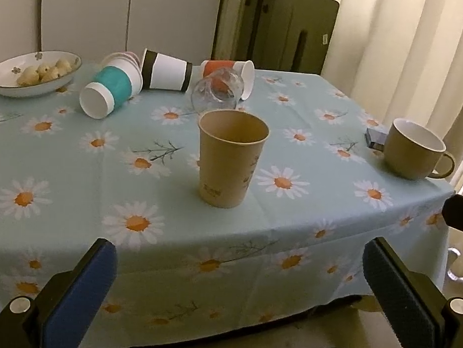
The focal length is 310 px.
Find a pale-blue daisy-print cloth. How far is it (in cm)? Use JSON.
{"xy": [34, 179], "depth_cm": 29.6}
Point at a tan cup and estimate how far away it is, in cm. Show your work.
Pixel: (225, 179)
Endpoints: (205, 201), (240, 110)
Size in pixels = sqrt((240 - 205)^2 + (201 - 110)^2) = 97 px
Physical size: about 10.3 cm
Distance = focal length * physical size / size in pixels = 310 * 10.3 / 97 = 32.9 cm
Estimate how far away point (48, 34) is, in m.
1.34
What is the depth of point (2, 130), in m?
0.35
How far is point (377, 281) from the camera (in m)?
0.10
